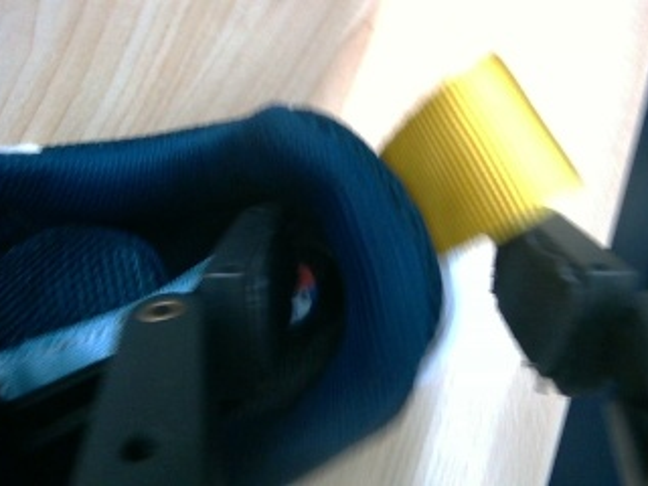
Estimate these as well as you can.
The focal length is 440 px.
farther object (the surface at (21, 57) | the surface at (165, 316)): the surface at (21, 57)
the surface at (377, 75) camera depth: 17.5 cm
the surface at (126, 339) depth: 6.9 cm
